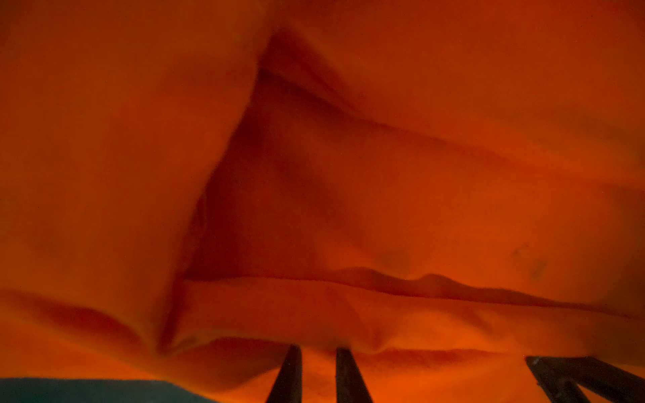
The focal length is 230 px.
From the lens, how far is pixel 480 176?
0.084m

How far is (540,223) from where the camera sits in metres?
0.093

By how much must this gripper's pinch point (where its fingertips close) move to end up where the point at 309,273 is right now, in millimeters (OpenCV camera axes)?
(-4, -24, 1)

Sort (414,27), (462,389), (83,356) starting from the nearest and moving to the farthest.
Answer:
(414,27) < (83,356) < (462,389)

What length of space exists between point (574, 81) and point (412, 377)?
0.424 ft

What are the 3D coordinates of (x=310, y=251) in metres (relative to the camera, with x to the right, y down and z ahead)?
(-0.004, 0.017, 0.091)

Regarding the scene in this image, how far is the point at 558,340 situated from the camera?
0.359 ft

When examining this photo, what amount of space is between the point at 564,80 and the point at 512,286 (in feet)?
0.268

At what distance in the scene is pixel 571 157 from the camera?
0.079 m

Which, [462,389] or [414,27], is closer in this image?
[414,27]

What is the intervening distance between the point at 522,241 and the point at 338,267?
7.9cm

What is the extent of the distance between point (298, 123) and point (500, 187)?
79mm

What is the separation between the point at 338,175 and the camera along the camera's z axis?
81 mm

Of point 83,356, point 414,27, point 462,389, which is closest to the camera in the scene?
point 414,27

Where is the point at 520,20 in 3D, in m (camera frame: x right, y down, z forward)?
(0.059, -0.052, 0.067)

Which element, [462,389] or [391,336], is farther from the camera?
[462,389]

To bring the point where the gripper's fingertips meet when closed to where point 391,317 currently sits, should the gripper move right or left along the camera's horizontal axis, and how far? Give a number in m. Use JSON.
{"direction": "right", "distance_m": 0.032}

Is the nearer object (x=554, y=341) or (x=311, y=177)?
(x=311, y=177)

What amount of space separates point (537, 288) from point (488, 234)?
4.5cm

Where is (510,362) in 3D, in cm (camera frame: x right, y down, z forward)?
(10.0, 7.7, 11.8)

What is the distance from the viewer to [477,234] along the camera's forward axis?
0.092m

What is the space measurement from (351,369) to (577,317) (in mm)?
124

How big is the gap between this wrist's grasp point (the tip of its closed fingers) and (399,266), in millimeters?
43

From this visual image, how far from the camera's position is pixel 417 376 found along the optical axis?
0.113 m

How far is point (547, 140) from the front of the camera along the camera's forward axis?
0.076 meters

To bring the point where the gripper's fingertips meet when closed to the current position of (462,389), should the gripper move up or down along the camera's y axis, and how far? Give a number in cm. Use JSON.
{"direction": "down", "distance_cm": 4.4}

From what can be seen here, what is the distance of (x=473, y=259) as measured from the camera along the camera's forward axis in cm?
9.7
